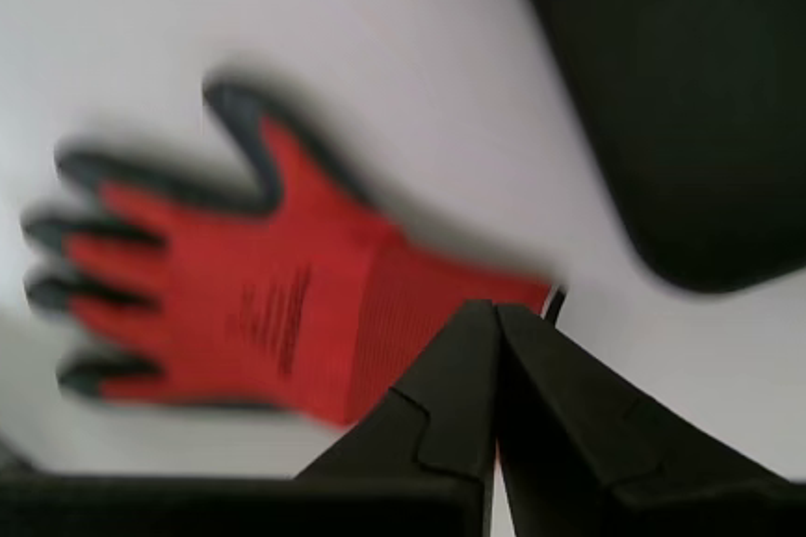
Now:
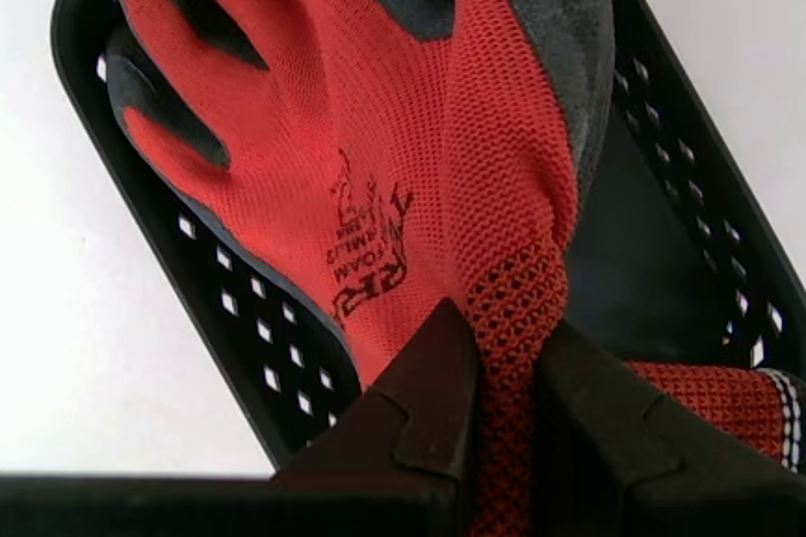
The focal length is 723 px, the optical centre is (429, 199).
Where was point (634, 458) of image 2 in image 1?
on the gripper
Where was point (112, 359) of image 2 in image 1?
[429, 128]
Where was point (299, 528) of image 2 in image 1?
on the gripper
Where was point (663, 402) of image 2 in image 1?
on the gripper
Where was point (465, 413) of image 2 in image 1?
on the gripper
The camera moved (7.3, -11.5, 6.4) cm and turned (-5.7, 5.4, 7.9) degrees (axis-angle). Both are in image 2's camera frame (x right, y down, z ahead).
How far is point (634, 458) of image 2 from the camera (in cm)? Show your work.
Same point in image 1: it moves with the camera, so can't triangulate
Depth by eye ≈ 6.1 cm
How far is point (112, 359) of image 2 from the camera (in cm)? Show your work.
Same point in image 1: (429, 128)
Lens distortion: small
Corrected for the turn = (429, 128) rotated by (5.7, -5.4, -7.9) degrees = (345, 59)
Shift in y = 59 - 359 = -300 px
Pixels from centre = 59 - 199 = -140 px
Depth = (focal length · move down - pixels from centre · move ahead) / shift = (723 · (-11.5) - (-140) · 6.4) / (-300) = (-8314.5 - (-896)) / (-300) = -7418.5 / (-300) = 24.7 cm
